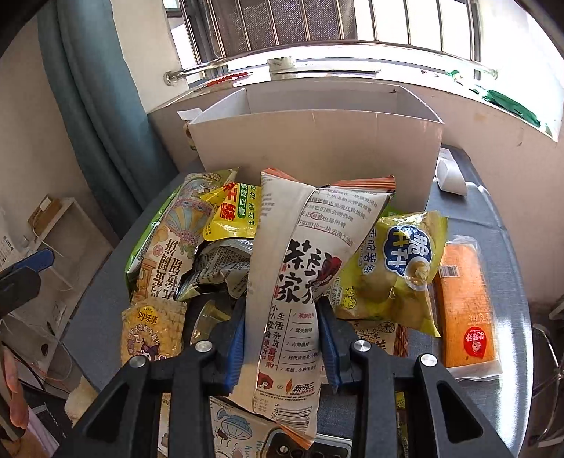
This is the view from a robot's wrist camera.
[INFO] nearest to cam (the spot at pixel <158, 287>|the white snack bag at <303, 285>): The white snack bag at <303, 285>.
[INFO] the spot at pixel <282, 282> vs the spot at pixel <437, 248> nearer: The spot at pixel <282, 282>.
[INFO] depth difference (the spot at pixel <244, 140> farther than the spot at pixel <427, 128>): 7 cm.
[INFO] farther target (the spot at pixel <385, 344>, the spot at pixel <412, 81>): The spot at pixel <412, 81>.
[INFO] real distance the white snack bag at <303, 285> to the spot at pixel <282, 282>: 1 cm.
